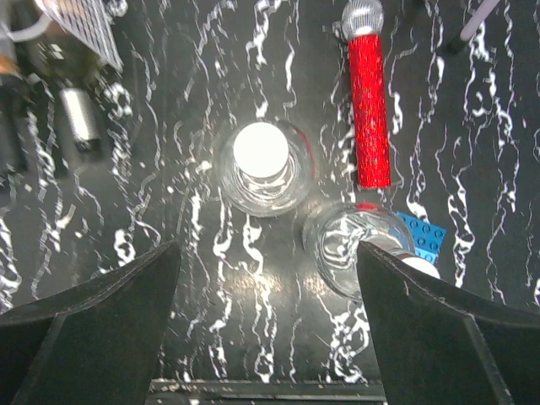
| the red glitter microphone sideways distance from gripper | 0.109 m right |
